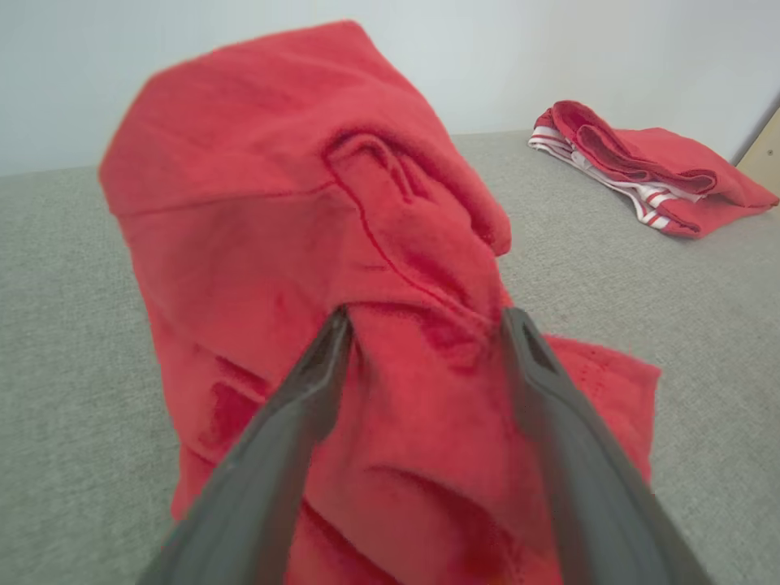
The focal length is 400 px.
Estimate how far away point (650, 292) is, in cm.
23.9
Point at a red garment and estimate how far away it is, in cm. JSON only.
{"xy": [639, 155], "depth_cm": 32.0}
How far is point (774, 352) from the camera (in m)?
0.23
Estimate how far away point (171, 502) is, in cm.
11.2
